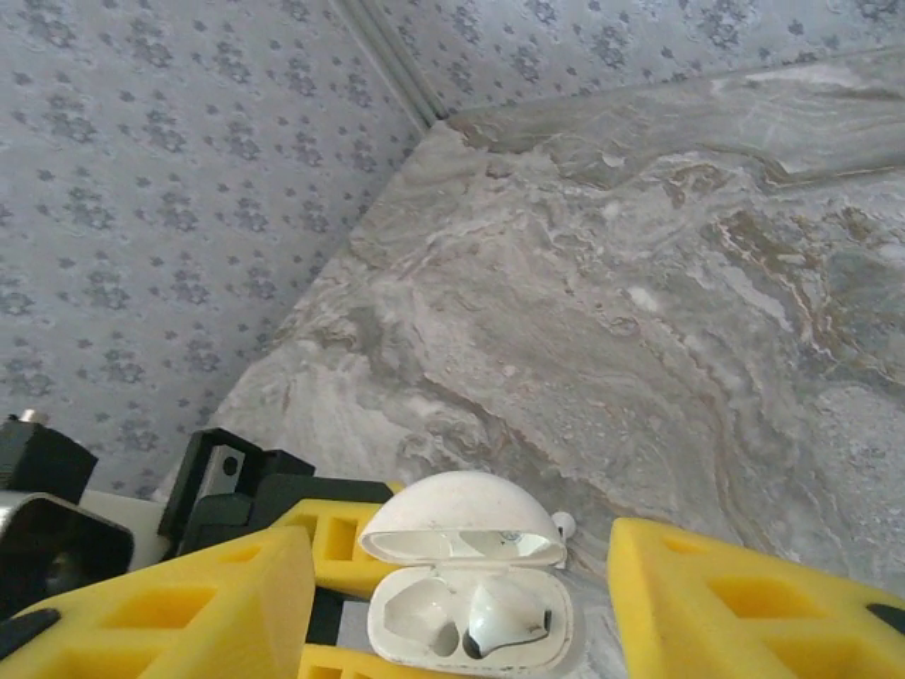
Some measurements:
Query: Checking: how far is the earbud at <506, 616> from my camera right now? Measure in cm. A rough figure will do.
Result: Roughly 11 cm from the viewpoint.
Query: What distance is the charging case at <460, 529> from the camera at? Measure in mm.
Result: About 115 mm from the camera.
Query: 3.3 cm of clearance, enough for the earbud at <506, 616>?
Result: yes
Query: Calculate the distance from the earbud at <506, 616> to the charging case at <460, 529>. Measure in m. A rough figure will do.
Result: 0.02 m or so.
